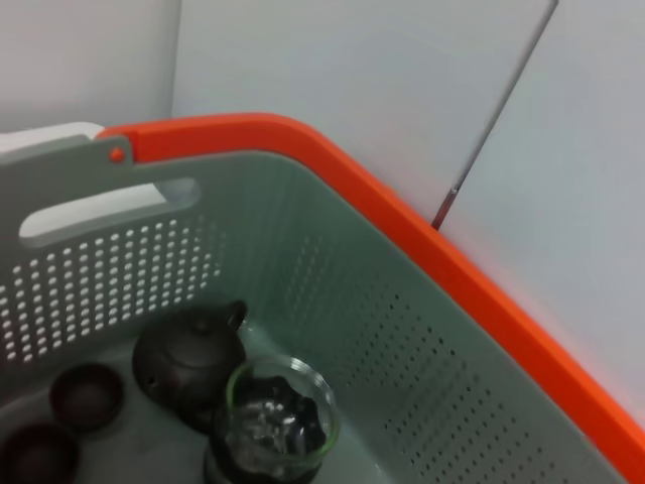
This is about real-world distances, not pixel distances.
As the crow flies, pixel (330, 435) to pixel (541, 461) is 4.8 inches.
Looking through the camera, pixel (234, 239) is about 17.7 inches away.
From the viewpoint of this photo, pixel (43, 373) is 16.4 inches away.
